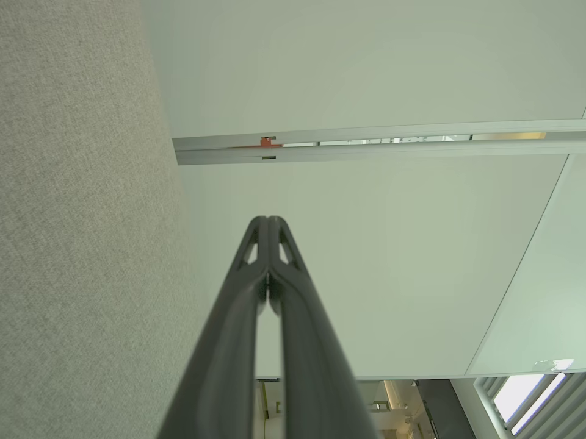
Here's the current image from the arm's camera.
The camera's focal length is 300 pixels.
Distance, the spot at [55, 77] to the spot at [442, 235], in centimetres?
Answer: 91.5
farther from camera: the spot at [55, 77] or the spot at [442, 235]?
Answer: spot at [442, 235]
Can you tell if the spot at [245, 69] is closer to the camera than the spot at [415, 210]?
Answer: Yes.
Camera-to-spot at [419, 158] range, in centimetres?
Answer: 75.1
Is it the spot at [7, 376] or the spot at [301, 20] that's farther from the camera?
Answer: spot at [301, 20]
